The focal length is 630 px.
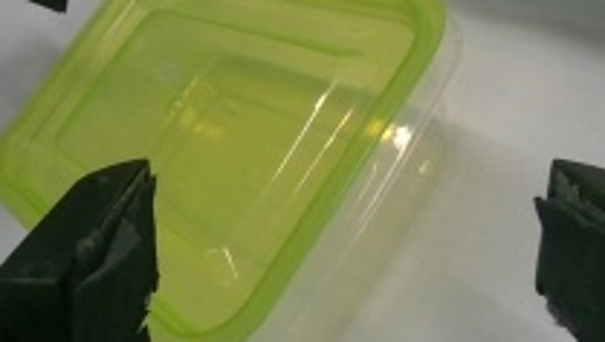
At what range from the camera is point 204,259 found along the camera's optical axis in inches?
8.34

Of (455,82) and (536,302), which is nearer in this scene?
(536,302)

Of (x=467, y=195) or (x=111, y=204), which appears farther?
(x=467, y=195)

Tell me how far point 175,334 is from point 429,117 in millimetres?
103

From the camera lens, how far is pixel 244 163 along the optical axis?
0.22 meters

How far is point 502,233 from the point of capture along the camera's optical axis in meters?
0.17

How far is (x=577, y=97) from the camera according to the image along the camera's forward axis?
0.18 m

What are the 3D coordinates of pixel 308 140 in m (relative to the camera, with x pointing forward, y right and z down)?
(0.214, 0.002, -0.010)

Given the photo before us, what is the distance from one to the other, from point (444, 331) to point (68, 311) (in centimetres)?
11.6

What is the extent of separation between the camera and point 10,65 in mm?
372

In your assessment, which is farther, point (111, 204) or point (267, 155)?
point (267, 155)

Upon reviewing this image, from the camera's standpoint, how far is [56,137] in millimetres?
232

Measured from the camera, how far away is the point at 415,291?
0.17 meters

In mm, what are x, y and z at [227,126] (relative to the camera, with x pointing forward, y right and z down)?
(238, -28, -17)

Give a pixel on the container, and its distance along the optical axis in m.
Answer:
(224, 131), 0.237 m

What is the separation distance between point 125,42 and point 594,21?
163 mm

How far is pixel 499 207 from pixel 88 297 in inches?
5.00

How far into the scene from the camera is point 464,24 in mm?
210
